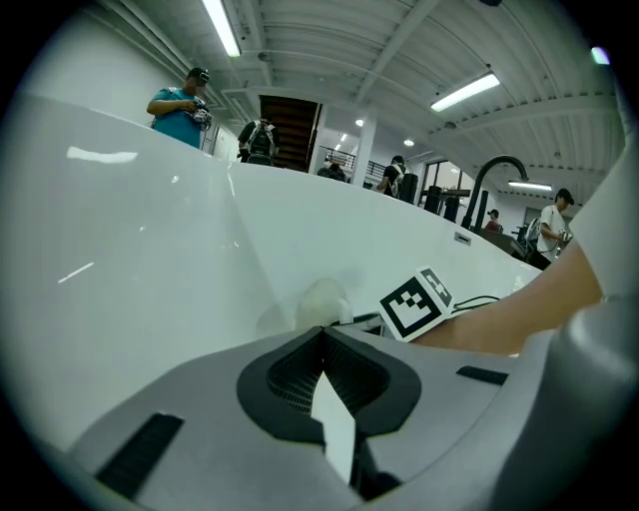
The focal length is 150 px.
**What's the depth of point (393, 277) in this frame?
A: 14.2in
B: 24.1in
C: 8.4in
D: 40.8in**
A

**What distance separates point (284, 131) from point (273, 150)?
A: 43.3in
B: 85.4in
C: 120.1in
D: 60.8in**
B

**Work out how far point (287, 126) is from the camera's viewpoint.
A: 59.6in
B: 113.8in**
B

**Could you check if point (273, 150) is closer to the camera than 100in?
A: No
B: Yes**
B

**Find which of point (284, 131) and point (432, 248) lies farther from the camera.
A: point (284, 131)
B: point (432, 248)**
A

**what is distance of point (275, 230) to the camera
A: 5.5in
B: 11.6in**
B

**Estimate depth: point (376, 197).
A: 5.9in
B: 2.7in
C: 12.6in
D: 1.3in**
C

